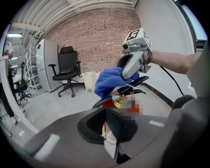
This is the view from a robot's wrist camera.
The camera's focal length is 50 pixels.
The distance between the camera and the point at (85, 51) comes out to 111.8 cm.
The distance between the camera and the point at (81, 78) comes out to 122.3 cm.
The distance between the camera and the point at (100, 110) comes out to 9.3 cm.
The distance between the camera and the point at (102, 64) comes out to 121.0 cm.
